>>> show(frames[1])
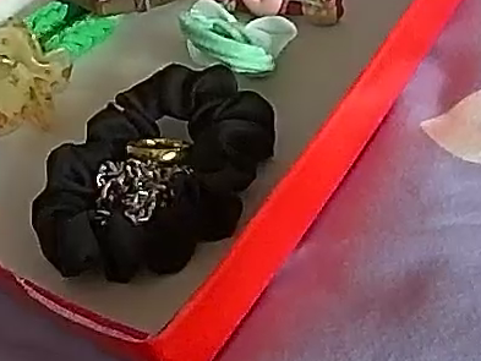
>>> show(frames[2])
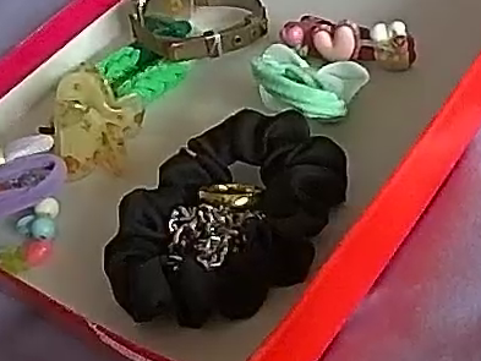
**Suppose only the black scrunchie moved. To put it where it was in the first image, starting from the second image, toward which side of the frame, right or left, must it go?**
left

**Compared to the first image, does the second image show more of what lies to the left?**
yes

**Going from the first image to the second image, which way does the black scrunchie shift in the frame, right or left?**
right

